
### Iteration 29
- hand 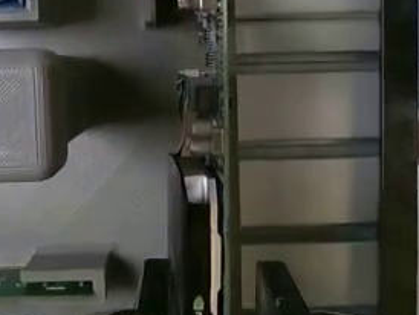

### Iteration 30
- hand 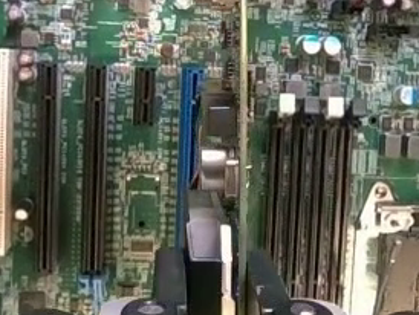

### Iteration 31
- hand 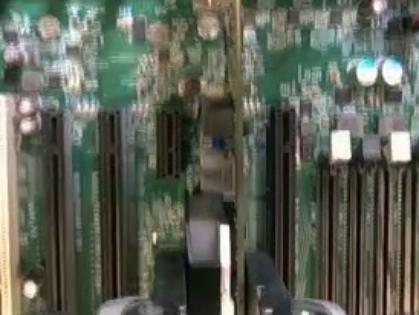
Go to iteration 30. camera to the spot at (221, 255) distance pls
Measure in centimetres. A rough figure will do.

about 14 centimetres

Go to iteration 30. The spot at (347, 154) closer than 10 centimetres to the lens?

no

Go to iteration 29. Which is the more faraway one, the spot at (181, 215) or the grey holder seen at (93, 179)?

the grey holder seen at (93, 179)

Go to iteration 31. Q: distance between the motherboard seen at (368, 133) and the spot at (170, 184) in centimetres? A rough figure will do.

about 8 centimetres

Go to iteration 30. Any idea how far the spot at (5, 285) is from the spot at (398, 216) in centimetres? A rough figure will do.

about 18 centimetres

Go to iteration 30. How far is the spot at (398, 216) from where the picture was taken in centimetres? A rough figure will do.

about 28 centimetres

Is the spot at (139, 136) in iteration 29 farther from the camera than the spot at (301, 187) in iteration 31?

yes

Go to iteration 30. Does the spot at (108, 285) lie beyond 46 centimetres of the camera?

no

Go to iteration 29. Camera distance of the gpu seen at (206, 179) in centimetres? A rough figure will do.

about 20 centimetres

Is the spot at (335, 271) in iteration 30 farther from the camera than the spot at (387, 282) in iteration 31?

yes

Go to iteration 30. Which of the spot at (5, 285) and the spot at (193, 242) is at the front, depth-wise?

the spot at (193, 242)

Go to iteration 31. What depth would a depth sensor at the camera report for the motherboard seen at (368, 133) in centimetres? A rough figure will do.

about 23 centimetres

